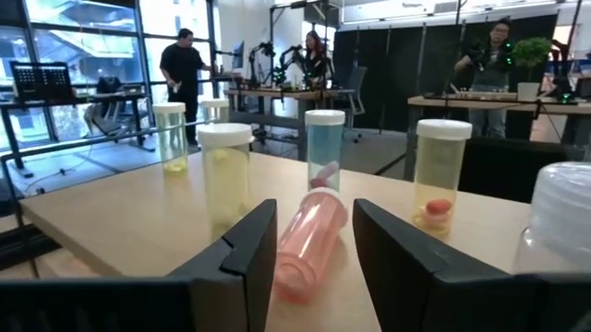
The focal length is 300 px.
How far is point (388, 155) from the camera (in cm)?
367.9
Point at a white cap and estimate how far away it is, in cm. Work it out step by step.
Location: (434, 128)
Edges: (416, 129), (471, 129)
Size in pixels = 471 - 416 = 55 px
Physical size: about 2.8 cm
Distance = focal length * physical size / size in pixels = 300 * 2.8 / 55 = 15.3 cm
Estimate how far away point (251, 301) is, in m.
0.06
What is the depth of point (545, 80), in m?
2.22
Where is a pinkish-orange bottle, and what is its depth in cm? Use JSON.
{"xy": [310, 234], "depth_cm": 13.3}
